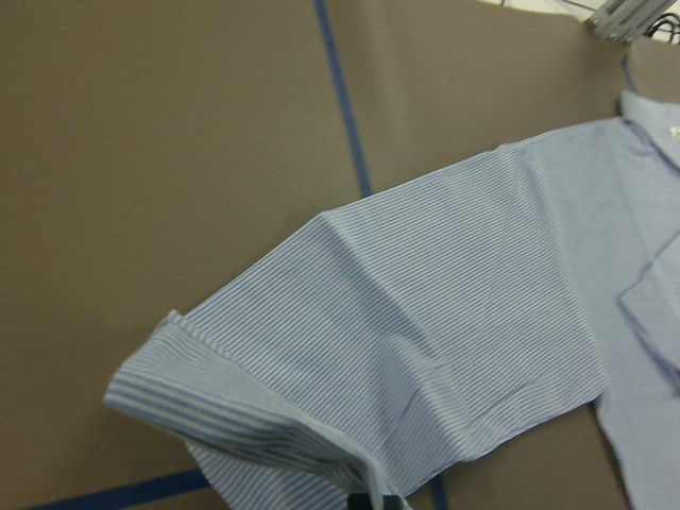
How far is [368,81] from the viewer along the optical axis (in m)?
0.389

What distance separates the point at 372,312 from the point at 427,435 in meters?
0.078

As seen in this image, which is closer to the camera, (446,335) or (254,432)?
(254,432)

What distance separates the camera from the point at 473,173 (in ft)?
1.279

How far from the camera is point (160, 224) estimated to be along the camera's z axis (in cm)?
28.3

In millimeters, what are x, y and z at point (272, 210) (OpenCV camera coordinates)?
(-43, -30, 313)

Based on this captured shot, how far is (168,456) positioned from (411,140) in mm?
273

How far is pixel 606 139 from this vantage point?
0.478m

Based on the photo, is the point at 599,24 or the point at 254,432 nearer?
the point at 254,432

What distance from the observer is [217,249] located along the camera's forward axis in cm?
29.0

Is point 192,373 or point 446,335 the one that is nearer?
point 192,373

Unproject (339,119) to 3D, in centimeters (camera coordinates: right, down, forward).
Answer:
(-0.1, -10.2, 36.3)

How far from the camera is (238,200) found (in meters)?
0.307

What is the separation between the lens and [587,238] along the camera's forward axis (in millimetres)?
408

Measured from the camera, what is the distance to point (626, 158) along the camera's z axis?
1.566 ft

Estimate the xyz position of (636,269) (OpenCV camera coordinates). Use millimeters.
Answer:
(249, 10, 414)

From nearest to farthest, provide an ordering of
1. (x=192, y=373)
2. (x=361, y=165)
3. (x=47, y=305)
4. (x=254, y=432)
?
(x=254, y=432) < (x=192, y=373) < (x=47, y=305) < (x=361, y=165)

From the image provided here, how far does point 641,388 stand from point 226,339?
0.300m

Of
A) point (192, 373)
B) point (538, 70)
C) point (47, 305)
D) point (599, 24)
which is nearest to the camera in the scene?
point (192, 373)

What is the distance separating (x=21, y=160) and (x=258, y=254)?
0.138 meters

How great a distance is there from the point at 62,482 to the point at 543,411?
0.277 m

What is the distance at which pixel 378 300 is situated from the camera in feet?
1.029

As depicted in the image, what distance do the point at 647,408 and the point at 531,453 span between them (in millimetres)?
111
